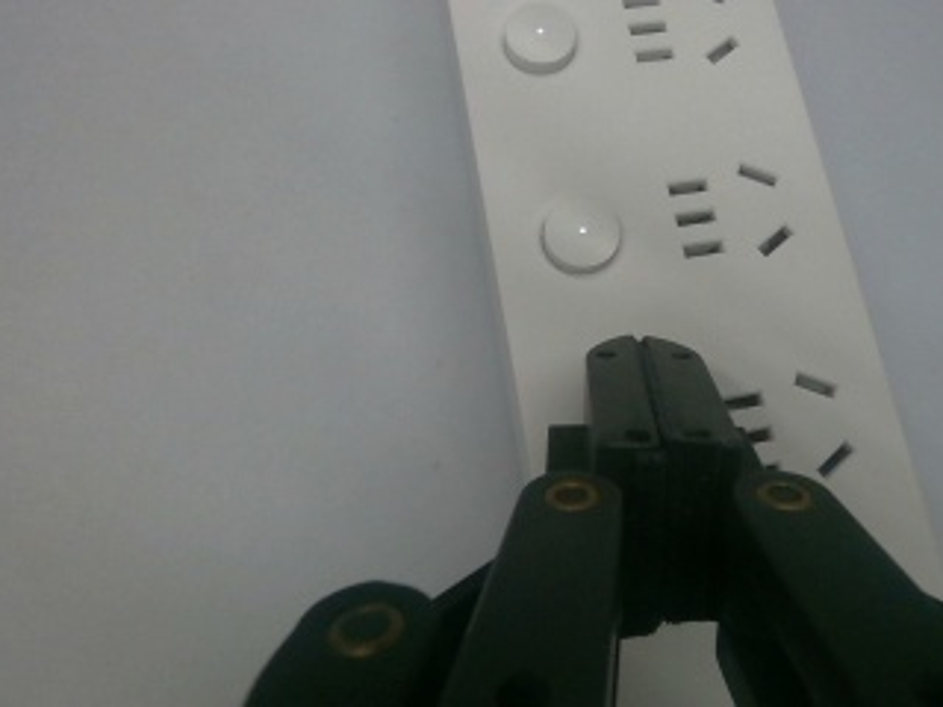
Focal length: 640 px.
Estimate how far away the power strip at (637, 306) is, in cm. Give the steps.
Real size ≈ 6.4 cm
Edge pixels: (505, 328), (852, 272)
Apparent size = sqrt((852 - 505)^2 + (328 - 272)^2) = 351 px
Distance from the camera = focal length * real size / apparent size = 640 * 6.4 / 351 = 11.7 cm
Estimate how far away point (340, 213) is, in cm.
14.7
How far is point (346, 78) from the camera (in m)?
0.155
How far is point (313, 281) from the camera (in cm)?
14.2
